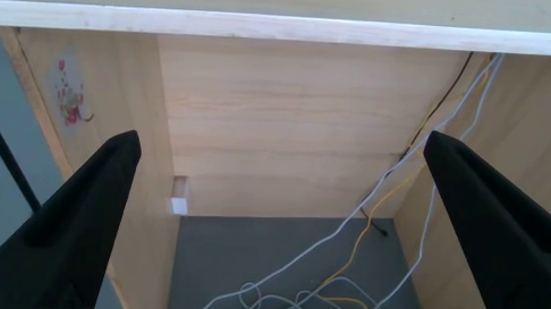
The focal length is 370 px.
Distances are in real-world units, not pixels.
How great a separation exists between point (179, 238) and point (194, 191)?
0.550 feet

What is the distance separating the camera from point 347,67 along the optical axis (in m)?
0.907

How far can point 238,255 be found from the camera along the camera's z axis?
1.206 m

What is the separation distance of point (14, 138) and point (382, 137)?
4.642 ft

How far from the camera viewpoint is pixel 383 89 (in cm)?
96.3

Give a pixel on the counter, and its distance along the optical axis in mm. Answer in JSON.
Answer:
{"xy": [235, 3], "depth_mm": 258}

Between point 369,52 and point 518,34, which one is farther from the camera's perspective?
point 369,52

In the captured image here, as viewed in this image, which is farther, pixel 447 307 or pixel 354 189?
pixel 354 189

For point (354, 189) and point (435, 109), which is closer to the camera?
point (435, 109)

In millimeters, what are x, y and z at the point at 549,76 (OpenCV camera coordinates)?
(533, -152, 757)

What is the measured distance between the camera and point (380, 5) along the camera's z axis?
284 mm

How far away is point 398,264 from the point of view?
1254 mm

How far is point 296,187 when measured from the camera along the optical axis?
3.964ft

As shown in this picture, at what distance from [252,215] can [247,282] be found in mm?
235

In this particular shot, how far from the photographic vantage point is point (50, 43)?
32.1 cm

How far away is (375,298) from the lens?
46.19 inches

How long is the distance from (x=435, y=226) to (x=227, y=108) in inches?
27.02

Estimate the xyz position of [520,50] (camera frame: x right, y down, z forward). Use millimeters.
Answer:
(176, -75, 278)
